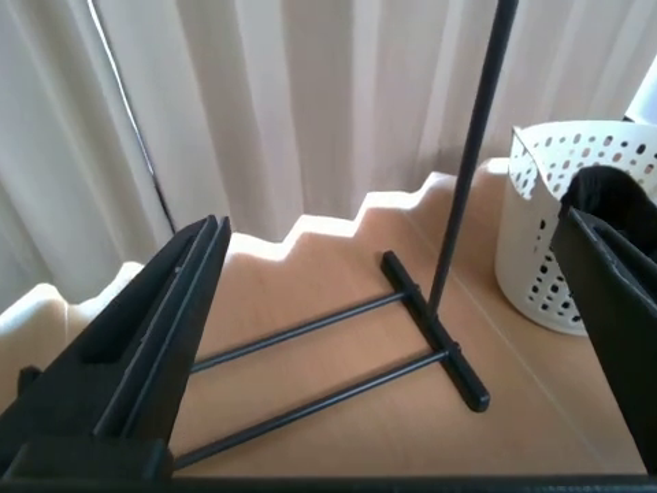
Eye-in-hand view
Operator: Camera-to-surface at (344, 180) range? Round it. Say it as you would aloud.
Robot: One hundred eight centimetres
Operator: Is the distance from the camera to the surface at (422, 245) smaller than the distance from the camera to the surface at (219, 102)?
Robot: Nope
Operator: What's the depth of the surface at (477, 226) in this frame? Round it. Say it as you would aloud.
Robot: One hundred eighteen centimetres
Operator: Give me the depth of the surface at (487, 449). Round it. Say it as you would aloud.
Robot: Seventy-eight centimetres
Operator: How far back from the lens is the surface at (221, 382)? Round it. Say it as you would aloud.
Robot: Eighty-nine centimetres
Operator: Can you tell how far the surface at (448, 145) is from the camera? Round it. Say it as you would aloud.
Robot: One hundred seventeen centimetres
